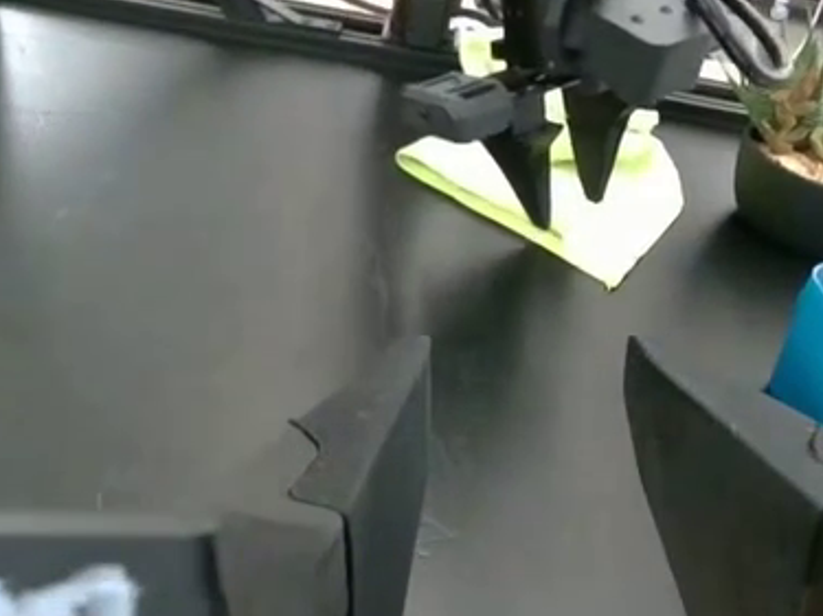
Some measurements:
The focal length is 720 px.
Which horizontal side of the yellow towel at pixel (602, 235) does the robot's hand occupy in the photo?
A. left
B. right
A

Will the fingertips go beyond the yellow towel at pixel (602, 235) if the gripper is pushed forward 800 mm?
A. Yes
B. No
A

